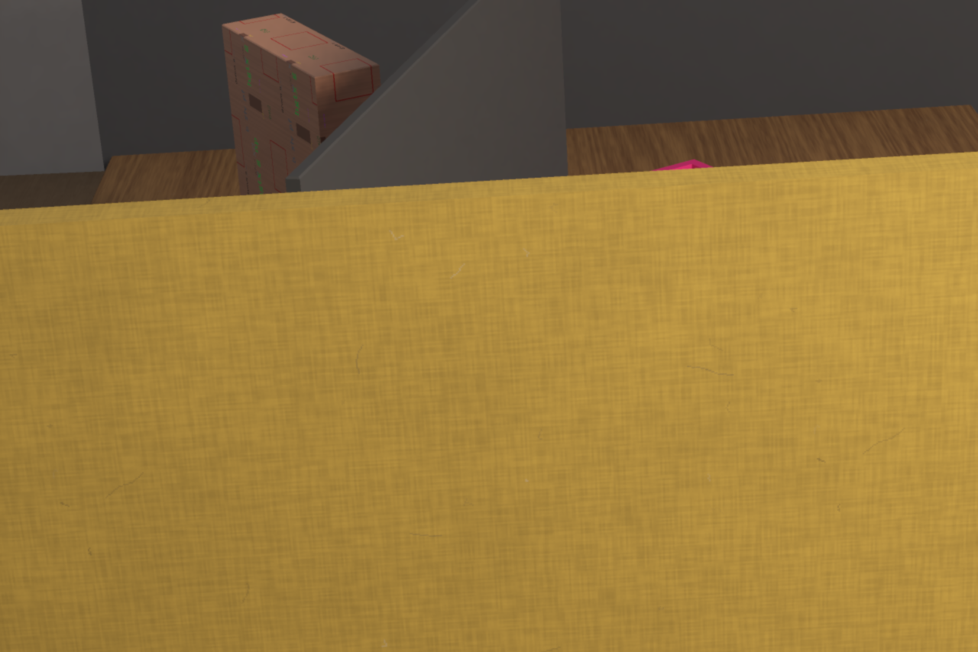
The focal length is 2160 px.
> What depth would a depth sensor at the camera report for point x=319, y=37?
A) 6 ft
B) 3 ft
A)
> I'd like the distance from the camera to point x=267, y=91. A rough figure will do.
6 ft.
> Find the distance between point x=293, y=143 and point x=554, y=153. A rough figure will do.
1 ft.
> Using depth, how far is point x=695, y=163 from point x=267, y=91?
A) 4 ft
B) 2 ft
B)
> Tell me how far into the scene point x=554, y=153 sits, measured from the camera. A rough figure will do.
5 ft.
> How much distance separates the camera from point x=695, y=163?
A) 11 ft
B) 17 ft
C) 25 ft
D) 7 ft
D)
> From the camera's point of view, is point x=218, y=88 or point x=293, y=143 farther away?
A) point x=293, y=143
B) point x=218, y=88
B)
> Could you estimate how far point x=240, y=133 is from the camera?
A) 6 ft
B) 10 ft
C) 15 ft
A)
